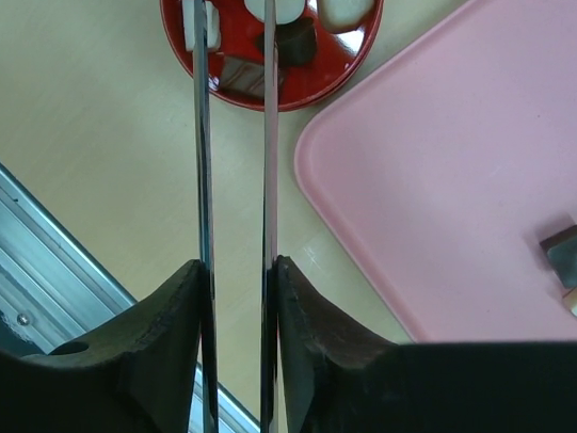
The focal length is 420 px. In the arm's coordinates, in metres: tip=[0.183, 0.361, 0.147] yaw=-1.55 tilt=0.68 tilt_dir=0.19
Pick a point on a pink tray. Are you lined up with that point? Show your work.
Pink tray: at (452, 161)
Where the gripper would land if lowered straight down: (273, 205)
Offset right in the picture ~ 0.103 m
Offset up in the picture ~ 0.027 m
Picture right, in the arm's axes = (cos(yaw), sin(yaw)) = (cos(-1.55), sin(-1.55)) = (0.021, -1.000)
Picture up, in the arm's axes = (-sin(yaw), cos(yaw)) = (1.000, 0.021)
Move = offset right * picture right + offset up * picture up = 0.103 * (0.021, -1.000) + 0.027 * (1.000, 0.021) = (0.029, -0.102) m
Goal = tip + move = (0.183, 0.361) + (0.029, -0.102) = (0.212, 0.259) m
Length of the move = sqrt(0.029**2 + (-0.102)**2) = 0.106 m
Lined up (within 0.02 m)? 0.106 >= 0.02, so no
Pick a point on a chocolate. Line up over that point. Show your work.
Chocolate: at (297, 36)
Where the gripper would land if lowered straight down: (273, 205)
Offset right in the picture ~ 0.016 m
Offset up in the picture ~ 0.093 m
Picture right, in the arm's axes = (cos(yaw), sin(yaw)) = (cos(-1.55), sin(-1.55)) = (0.021, -1.000)
Picture up, in the arm's axes = (-sin(yaw), cos(yaw)) = (1.000, 0.021)
Move = offset right * picture right + offset up * picture up = 0.016 * (0.021, -1.000) + 0.093 * (1.000, 0.021) = (0.093, -0.014) m
Goal = tip + move = (0.183, 0.361) + (0.093, -0.014) = (0.276, 0.347) m
Length of the move = sqrt(0.093**2 + (-0.014)**2) = 0.094 m
Already lined up (within 0.02 m)? 0.094 >= 0.02, so no
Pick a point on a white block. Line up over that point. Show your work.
White block: at (187, 2)
Where the gripper would land if lowered straight down: (273, 205)
Offset right in the picture ~ -0.040 m
Offset up in the picture ~ 0.111 m
Picture right, in the arm's axes = (cos(yaw), sin(yaw)) = (cos(-1.55), sin(-1.55)) = (0.021, -1.000)
Picture up, in the arm's axes = (-sin(yaw), cos(yaw)) = (1.000, 0.021)
Move = offset right * picture right + offset up * picture up = -0.040 * (0.021, -1.000) + 0.111 * (1.000, 0.021) = (0.110, 0.042) m
Goal = tip + move = (0.183, 0.361) + (0.110, 0.042) = (0.293, 0.403) m
Length of the move = sqrt(0.110**2 + 0.042**2) = 0.118 m
Already lined up (within 0.02 m)? 0.118 >= 0.02, so no
